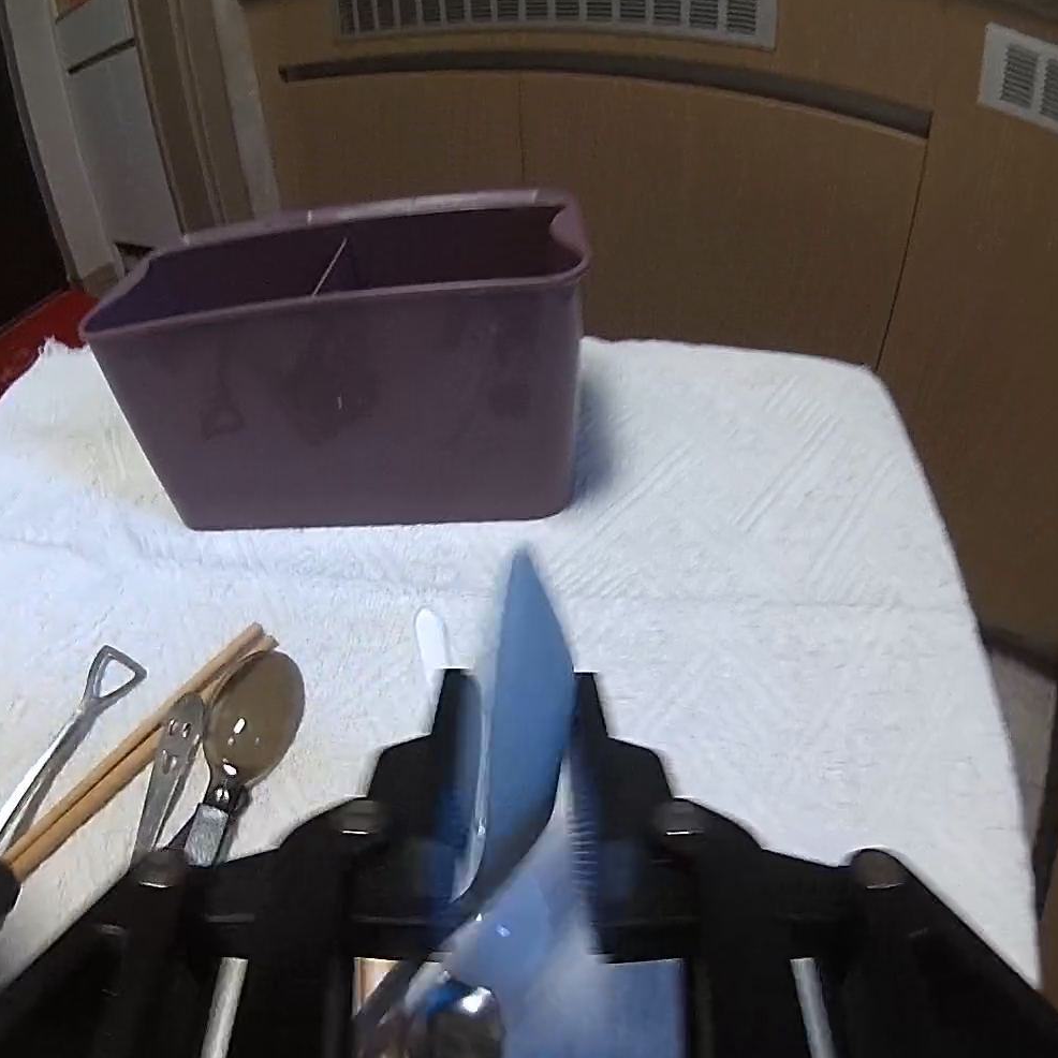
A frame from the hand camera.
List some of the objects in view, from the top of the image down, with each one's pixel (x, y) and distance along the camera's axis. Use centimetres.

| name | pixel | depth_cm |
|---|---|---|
| purple plastic utensil holder | [403, 361] | 21.2 |
| white plastic utensil | [431, 635] | 23.0 |
| metal spoon | [252, 725] | 20.4 |
| wooden chopstick | [112, 774] | 18.8 |

